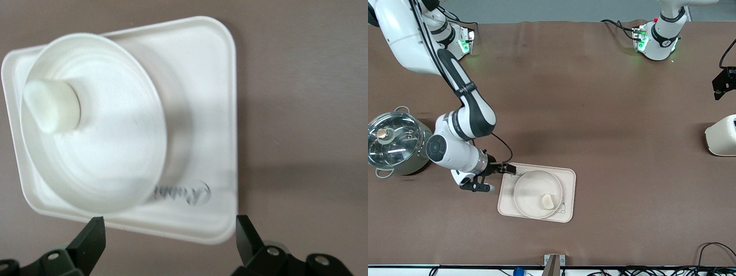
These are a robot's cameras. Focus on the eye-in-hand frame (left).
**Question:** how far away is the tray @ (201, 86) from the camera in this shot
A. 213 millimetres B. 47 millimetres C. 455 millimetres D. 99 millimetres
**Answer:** A.

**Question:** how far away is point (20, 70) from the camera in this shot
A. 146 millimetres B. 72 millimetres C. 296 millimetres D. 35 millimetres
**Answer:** C.

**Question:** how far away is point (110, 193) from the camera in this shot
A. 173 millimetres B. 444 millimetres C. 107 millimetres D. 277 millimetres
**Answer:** D.

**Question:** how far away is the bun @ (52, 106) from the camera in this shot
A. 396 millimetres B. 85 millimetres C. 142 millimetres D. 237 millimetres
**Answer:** D.

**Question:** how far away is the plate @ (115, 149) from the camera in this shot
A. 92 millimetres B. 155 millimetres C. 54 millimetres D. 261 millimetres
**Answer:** D.

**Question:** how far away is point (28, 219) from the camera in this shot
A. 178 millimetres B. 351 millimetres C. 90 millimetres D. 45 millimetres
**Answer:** B.

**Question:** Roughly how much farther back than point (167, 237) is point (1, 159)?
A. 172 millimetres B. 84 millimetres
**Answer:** B.

